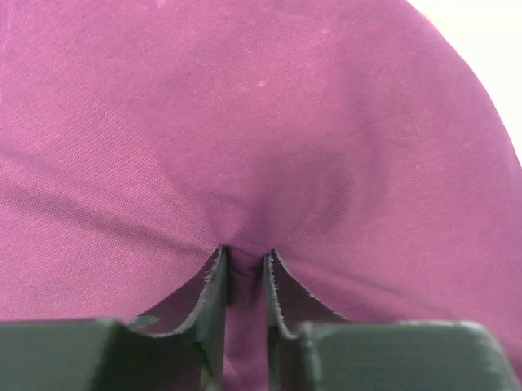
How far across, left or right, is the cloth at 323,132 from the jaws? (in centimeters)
3.2 to the right
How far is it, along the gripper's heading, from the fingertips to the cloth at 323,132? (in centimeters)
2.8
